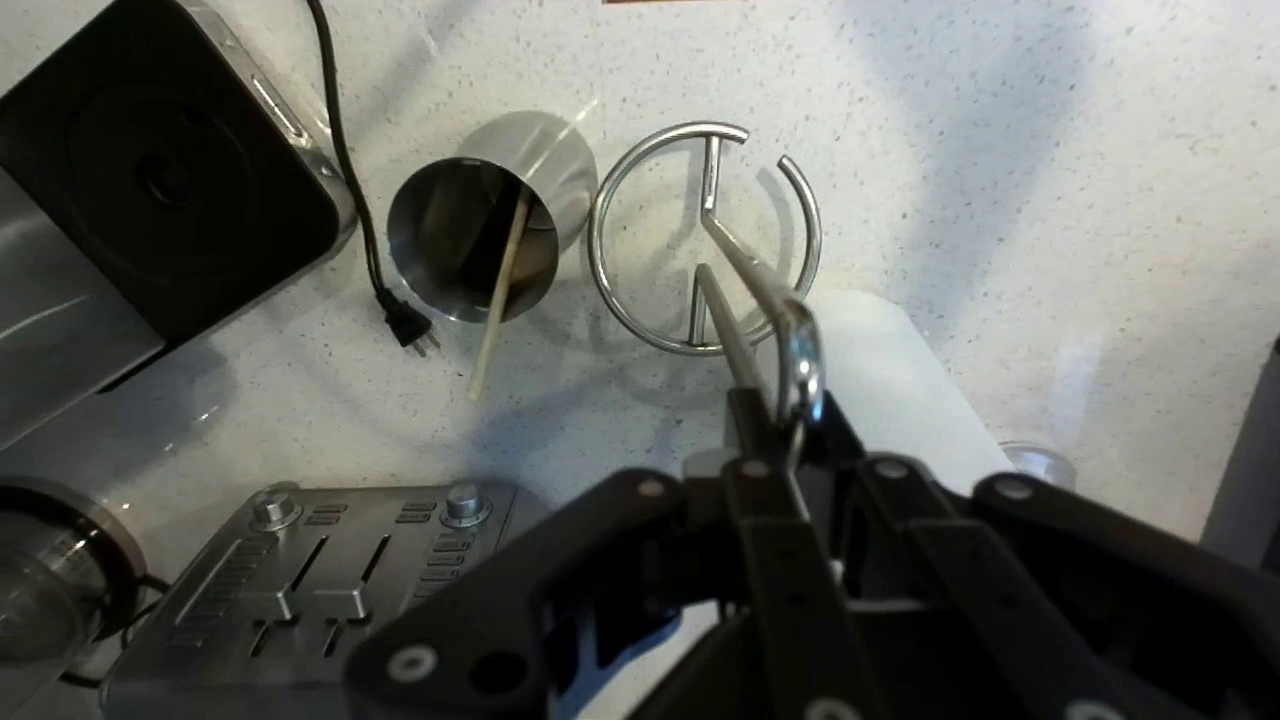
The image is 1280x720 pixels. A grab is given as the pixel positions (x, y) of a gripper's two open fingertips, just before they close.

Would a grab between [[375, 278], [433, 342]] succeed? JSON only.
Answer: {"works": false, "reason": "finger_hits_object"}

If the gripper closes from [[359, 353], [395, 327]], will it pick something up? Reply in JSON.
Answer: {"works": false, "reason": "misses"}

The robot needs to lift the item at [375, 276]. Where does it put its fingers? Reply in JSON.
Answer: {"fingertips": [[376, 314], [413, 286]]}

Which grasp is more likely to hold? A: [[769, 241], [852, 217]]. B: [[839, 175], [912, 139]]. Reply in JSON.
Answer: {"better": "A", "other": "misses"}

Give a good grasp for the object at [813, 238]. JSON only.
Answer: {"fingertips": [[784, 212], [830, 195]]}

